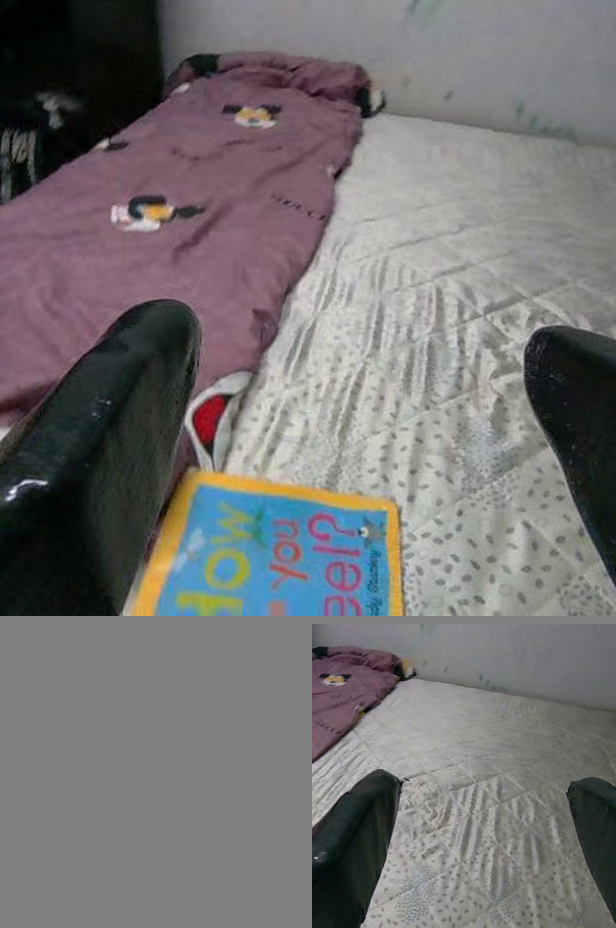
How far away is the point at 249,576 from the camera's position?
38.4 centimetres

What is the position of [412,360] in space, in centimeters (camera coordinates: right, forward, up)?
(12.0, 59.7, -6.0)

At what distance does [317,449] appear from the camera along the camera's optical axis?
492 mm

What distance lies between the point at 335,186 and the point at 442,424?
0.571 metres

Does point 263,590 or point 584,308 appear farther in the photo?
point 584,308

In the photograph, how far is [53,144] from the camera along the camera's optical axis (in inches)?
49.81

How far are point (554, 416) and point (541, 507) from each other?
0.425 metres

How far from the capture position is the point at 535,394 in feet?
0.319

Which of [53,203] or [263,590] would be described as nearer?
[263,590]

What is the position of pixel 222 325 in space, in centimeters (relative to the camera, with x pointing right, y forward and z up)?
(-9.2, 57.3, -1.9)

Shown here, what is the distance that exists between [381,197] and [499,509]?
0.625m

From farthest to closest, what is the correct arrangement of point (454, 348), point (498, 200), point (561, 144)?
point (561, 144) → point (498, 200) → point (454, 348)

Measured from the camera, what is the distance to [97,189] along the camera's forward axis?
2.791 ft

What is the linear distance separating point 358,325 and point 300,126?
645 mm

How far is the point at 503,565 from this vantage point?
16.07 inches

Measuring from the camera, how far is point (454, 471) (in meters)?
0.477

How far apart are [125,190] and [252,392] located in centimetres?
47.7

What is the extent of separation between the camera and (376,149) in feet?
3.771

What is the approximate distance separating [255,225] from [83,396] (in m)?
0.722

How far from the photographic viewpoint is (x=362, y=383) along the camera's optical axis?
56.4cm

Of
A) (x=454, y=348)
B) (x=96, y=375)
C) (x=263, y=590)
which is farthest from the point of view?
(x=454, y=348)

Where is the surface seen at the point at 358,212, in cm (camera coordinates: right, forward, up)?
(8.7, 89.1, 16.3)

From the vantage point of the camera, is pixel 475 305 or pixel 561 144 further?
pixel 561 144
